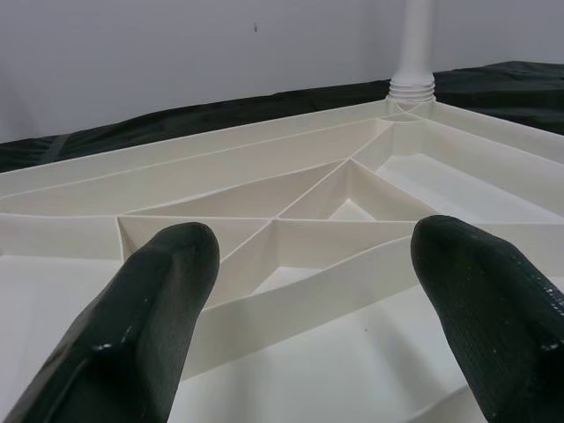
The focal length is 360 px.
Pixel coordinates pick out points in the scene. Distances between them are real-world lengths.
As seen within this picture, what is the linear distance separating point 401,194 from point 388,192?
1.3 cm

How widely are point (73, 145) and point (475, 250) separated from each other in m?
0.53

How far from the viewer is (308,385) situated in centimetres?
14.7

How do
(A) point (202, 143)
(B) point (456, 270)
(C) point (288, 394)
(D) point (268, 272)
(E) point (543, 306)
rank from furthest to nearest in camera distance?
(A) point (202, 143) → (D) point (268, 272) → (C) point (288, 394) → (B) point (456, 270) → (E) point (543, 306)

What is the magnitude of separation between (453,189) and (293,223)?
0.15 m

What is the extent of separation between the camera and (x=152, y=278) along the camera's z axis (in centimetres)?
6.6

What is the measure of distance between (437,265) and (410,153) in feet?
0.88

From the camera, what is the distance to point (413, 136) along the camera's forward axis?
0.33 meters

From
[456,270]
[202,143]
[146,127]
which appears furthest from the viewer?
[146,127]

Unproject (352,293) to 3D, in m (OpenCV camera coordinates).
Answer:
(0.031, 0.039, 0.172)

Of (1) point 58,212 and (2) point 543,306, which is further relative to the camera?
(1) point 58,212

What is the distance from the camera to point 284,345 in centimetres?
16.5

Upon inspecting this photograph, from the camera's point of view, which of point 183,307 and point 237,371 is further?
point 237,371

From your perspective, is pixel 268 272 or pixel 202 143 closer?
pixel 268 272

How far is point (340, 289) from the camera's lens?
16.7 centimetres

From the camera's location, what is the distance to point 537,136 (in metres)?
0.27

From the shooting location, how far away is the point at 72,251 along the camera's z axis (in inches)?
9.00

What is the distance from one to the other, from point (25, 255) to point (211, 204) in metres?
0.13

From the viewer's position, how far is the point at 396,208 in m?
0.22

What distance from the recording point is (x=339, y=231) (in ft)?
0.62

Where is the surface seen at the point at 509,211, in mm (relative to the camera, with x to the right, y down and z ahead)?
(150, 0, 243)

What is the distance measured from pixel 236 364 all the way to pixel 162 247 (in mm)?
100

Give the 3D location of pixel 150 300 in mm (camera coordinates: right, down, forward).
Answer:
(-23, 15, 62)
